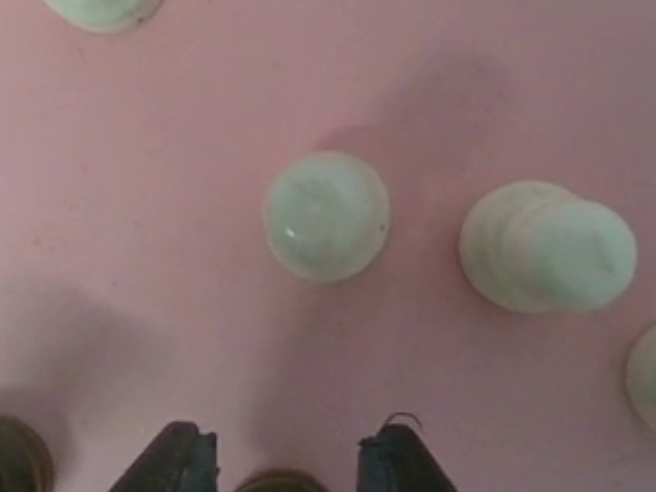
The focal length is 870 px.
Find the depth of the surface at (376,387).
11.1 centimetres
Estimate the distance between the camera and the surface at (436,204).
11.0 centimetres
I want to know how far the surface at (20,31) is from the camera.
11.1 centimetres
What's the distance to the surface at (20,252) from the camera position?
11.1 centimetres
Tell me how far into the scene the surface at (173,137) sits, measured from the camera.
11.1 centimetres
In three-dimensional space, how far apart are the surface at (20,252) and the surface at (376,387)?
4.9 centimetres
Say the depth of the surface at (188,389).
11.1 centimetres
